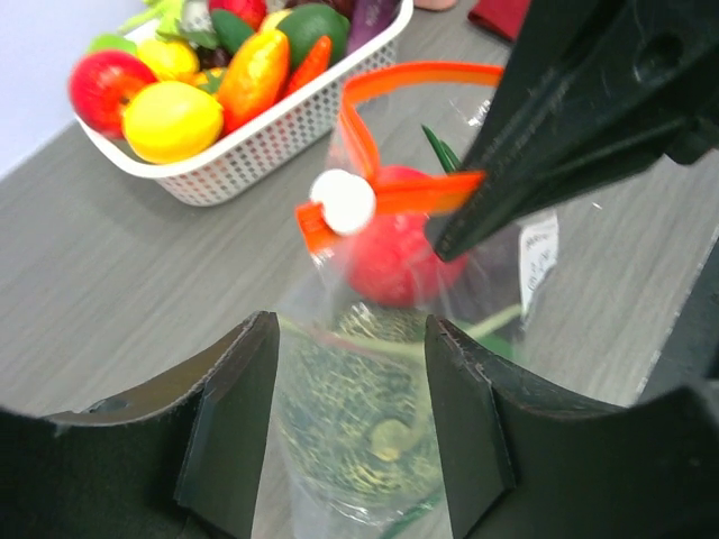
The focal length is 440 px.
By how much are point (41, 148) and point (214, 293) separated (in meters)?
0.352

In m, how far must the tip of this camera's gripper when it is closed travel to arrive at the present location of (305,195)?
0.333

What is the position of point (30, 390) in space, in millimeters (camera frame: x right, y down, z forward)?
(-300, 107, 397)

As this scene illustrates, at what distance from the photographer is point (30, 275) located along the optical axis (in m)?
0.461

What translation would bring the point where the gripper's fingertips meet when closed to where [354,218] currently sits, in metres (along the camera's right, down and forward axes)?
(0.002, -0.033, -0.028)

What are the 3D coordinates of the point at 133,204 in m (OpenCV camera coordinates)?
(-0.254, -0.075, 0.490)

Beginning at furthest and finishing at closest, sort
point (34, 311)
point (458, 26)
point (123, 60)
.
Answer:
point (458, 26), point (34, 311), point (123, 60)

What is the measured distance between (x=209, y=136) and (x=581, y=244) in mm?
344

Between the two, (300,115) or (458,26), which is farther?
(458,26)

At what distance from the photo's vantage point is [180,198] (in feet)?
1.482

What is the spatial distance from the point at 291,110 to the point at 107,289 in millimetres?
255

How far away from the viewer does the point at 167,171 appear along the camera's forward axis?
0.387 meters

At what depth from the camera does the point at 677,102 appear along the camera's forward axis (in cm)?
11.9

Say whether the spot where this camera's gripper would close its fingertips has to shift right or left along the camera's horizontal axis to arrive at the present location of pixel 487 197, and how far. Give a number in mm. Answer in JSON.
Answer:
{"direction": "right", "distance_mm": 40}

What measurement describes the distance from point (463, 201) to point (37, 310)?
47.2 centimetres

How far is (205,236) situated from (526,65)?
399mm

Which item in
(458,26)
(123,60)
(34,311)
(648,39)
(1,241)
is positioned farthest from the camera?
(458,26)

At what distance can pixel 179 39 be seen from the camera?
468 millimetres

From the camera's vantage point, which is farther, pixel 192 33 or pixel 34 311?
pixel 192 33

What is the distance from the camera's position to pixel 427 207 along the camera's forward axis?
0.437ft

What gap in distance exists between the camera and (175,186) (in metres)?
0.427

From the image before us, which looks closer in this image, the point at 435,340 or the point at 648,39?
the point at 648,39

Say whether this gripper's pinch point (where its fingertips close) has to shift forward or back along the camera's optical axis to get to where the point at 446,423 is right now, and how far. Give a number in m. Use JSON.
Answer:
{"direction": "back", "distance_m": 0.034}

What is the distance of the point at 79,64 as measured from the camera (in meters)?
0.388

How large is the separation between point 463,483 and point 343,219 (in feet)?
0.234

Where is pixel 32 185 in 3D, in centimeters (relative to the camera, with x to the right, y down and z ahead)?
(-39.8, -10.5, 52.8)

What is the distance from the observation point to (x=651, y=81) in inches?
3.76
